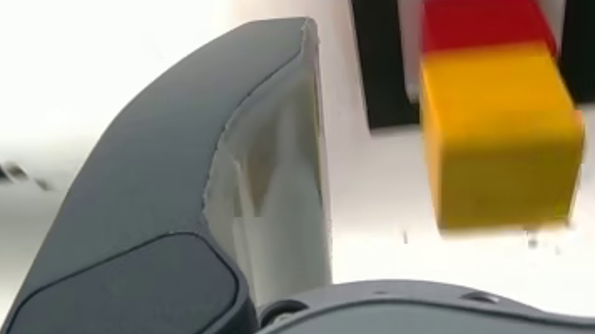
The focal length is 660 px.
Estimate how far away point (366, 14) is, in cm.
24.6
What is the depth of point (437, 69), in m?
0.207
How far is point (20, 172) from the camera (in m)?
0.300
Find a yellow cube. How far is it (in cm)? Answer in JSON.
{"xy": [502, 124], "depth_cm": 18.3}
